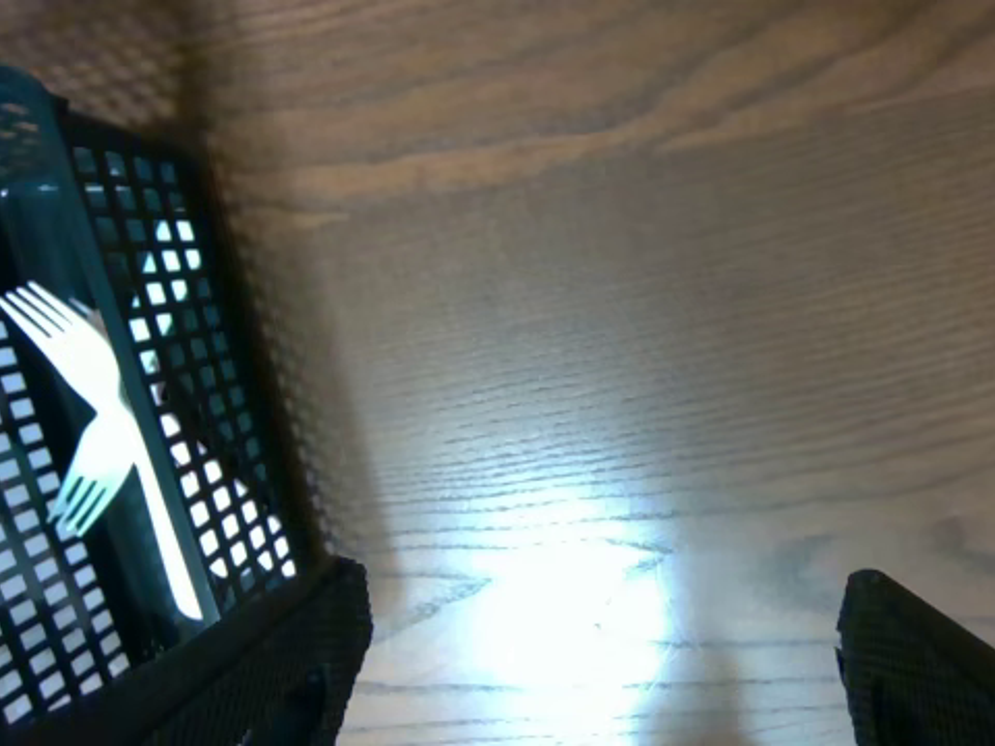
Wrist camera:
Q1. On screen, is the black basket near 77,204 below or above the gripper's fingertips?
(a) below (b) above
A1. b

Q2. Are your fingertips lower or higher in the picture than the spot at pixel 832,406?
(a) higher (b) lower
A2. b

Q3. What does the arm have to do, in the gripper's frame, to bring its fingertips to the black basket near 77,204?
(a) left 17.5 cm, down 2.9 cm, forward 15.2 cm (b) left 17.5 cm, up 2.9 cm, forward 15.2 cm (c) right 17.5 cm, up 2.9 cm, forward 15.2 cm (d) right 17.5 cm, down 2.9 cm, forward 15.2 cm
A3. b

